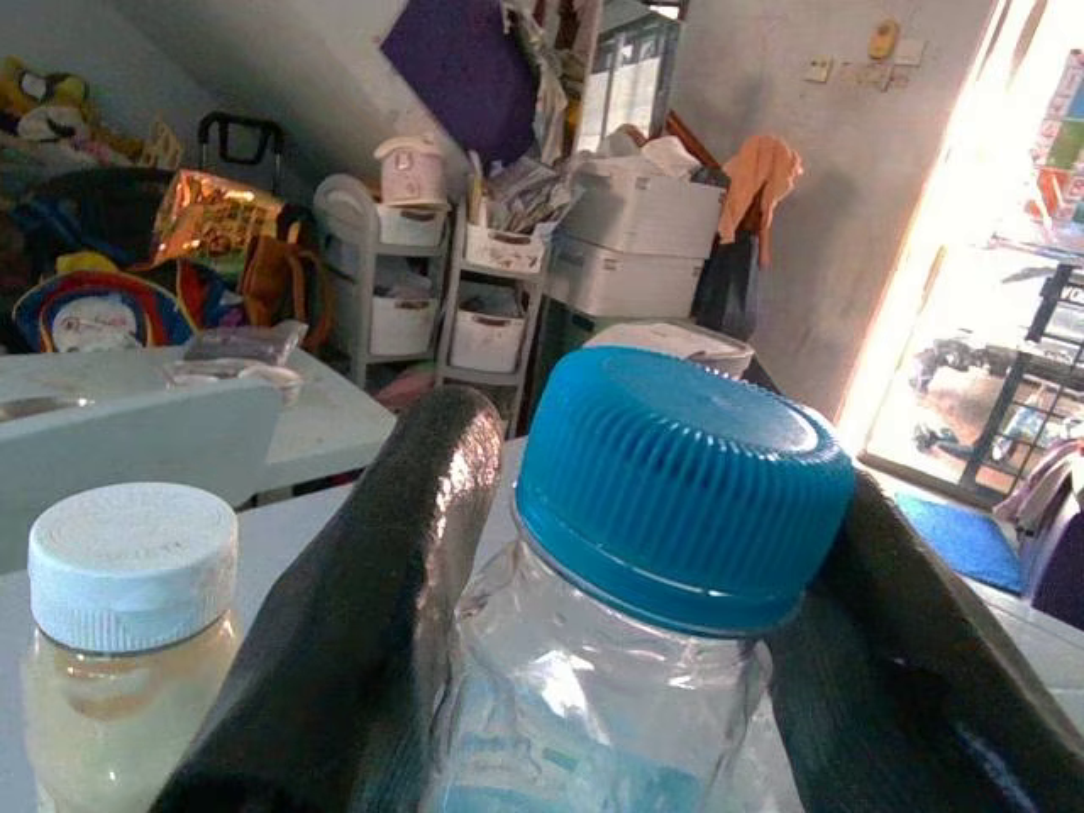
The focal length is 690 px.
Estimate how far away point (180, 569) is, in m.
0.125
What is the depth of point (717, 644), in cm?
6.7
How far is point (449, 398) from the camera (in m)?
0.088
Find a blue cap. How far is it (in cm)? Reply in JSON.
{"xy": [683, 492], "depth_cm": 6.0}
